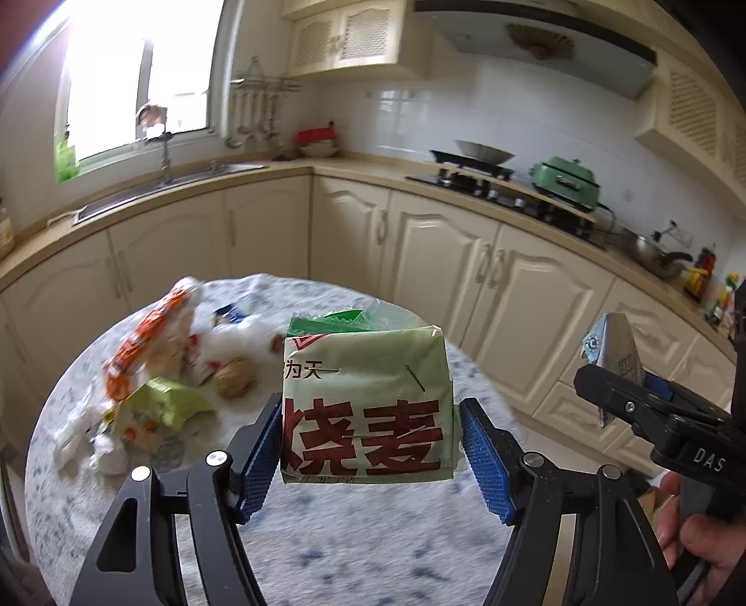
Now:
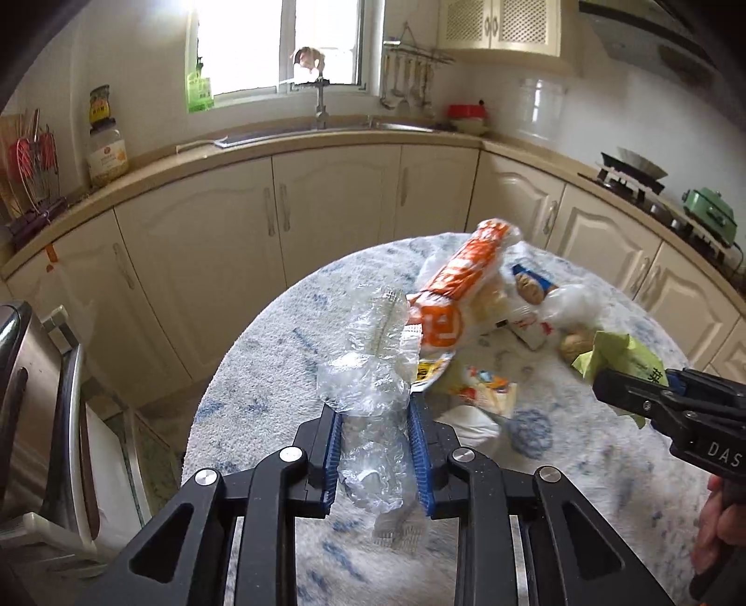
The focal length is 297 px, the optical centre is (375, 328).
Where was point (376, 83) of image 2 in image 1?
[224, 124]
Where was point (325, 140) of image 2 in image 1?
[152, 202]
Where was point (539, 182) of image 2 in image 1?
[367, 195]
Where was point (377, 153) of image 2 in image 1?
[202, 203]
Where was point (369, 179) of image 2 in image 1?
[198, 229]
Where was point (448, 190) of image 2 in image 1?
[282, 221]
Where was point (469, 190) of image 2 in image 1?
[306, 216]
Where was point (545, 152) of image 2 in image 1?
[391, 161]
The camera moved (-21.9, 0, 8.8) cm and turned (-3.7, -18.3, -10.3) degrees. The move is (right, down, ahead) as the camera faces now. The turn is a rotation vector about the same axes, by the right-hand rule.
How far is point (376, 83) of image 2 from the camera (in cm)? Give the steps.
Same point in image 1: (224, 124)
Lens distortion: too large to triangulate
Depth ≈ 111.8 cm
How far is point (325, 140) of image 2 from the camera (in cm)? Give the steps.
Same point in image 1: (152, 202)
Lens distortion: too large to triangulate
Depth ≈ 68.1 cm
